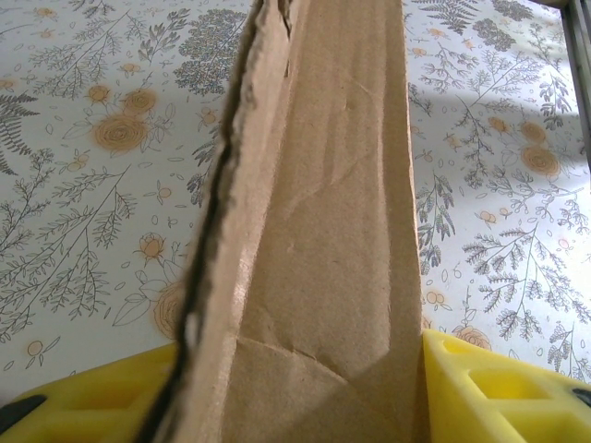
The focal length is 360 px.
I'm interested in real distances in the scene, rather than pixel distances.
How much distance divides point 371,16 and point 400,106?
56mm

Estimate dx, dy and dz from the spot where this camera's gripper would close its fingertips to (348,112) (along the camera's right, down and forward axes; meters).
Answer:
(0.015, -0.072, 0.030)

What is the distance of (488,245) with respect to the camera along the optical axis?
29.6 cm

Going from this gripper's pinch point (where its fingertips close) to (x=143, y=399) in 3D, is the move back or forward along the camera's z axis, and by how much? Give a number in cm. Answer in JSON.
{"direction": "back", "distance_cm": 3.0}

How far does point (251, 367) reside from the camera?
0.273 feet

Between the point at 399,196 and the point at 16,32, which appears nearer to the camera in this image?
the point at 399,196

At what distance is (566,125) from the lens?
15.49 inches

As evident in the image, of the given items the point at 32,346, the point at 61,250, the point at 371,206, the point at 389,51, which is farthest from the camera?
the point at 61,250

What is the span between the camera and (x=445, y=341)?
0.083 m

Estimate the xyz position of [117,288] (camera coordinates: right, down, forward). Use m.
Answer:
(-0.122, 0.045, 0.241)

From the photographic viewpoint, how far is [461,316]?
10.26 inches

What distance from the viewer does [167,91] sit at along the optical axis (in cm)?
34.4

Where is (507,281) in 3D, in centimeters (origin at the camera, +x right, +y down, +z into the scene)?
(16.4, 4.7, 28.0)

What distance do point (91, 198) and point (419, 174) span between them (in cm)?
27.5

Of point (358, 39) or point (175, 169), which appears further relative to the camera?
point (175, 169)

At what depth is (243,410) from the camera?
7.9 centimetres

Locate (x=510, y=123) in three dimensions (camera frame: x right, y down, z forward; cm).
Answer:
(22.7, -10.6, 38.3)

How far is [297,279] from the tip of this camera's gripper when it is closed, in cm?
2.0

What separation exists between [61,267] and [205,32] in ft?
0.970

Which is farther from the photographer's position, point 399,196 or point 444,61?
point 444,61

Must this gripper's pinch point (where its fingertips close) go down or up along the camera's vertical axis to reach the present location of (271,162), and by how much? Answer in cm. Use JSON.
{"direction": "up", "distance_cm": 5.3}

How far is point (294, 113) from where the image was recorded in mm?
123

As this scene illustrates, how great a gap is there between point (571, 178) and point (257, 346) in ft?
1.279

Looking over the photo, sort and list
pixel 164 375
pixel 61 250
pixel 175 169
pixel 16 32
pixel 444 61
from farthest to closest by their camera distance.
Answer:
1. pixel 444 61
2. pixel 16 32
3. pixel 175 169
4. pixel 61 250
5. pixel 164 375

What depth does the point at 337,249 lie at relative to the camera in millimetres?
98

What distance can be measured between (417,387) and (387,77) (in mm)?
105

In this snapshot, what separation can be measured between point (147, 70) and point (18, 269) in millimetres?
221
